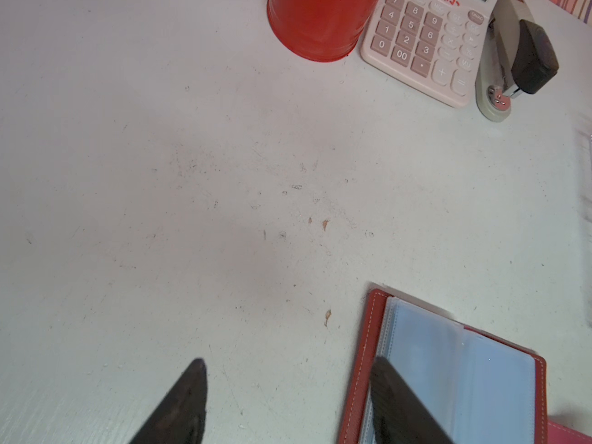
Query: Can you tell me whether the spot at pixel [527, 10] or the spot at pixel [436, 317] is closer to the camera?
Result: spot at pixel [436, 317]
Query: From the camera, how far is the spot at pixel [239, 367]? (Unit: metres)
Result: 0.203
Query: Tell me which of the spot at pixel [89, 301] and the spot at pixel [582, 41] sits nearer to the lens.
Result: spot at pixel [89, 301]
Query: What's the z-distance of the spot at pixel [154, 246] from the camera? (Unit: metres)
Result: 0.205
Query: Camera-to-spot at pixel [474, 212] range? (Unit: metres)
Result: 0.281
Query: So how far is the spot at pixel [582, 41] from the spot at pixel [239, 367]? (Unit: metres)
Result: 0.549
